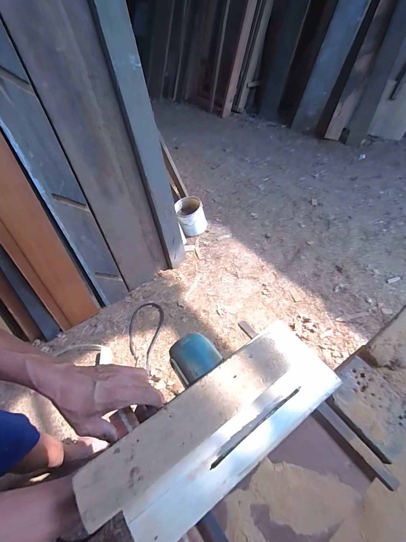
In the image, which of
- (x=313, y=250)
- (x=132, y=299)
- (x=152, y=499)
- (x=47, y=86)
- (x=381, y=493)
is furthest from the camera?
(x=313, y=250)

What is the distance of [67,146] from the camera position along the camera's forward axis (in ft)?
2.69

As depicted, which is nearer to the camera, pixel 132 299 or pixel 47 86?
pixel 47 86

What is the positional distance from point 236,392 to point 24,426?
1.905ft

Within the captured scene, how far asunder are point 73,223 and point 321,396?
983 millimetres

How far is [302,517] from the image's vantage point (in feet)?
1.12

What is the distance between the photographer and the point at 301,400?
39.6 cm

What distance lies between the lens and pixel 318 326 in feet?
4.20

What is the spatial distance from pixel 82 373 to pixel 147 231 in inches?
39.27

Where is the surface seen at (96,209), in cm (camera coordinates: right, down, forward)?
(-43.0, -24.6, 101.9)

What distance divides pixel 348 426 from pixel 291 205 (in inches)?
67.56

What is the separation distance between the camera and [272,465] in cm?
37.1

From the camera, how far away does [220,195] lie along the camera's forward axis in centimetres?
199.1

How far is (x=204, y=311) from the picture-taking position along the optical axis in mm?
1329

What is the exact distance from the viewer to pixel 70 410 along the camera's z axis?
0.34 m

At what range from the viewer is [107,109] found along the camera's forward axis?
2.826 ft

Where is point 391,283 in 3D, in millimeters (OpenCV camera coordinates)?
(1012, 62, 1447)

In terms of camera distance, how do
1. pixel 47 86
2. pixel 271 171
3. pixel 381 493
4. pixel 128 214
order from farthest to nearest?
pixel 271 171 → pixel 128 214 → pixel 47 86 → pixel 381 493

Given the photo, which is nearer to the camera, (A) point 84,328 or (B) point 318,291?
(A) point 84,328

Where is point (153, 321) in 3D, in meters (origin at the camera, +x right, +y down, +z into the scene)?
(-0.248, 0.248, 1.281)

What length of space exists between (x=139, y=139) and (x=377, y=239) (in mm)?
1528

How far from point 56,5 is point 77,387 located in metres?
0.90
